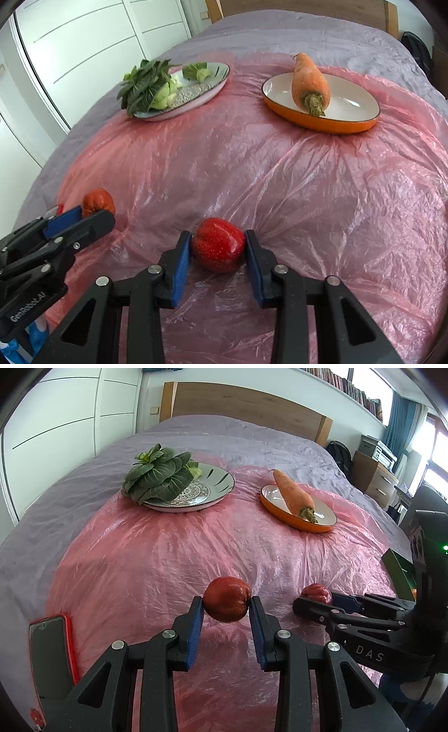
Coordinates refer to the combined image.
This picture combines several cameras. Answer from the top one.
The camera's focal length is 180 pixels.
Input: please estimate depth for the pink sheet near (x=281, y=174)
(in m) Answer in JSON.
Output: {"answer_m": 0.138}
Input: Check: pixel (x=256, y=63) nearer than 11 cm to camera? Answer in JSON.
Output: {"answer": false}
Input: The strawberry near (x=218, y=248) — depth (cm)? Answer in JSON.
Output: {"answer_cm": 9.8}
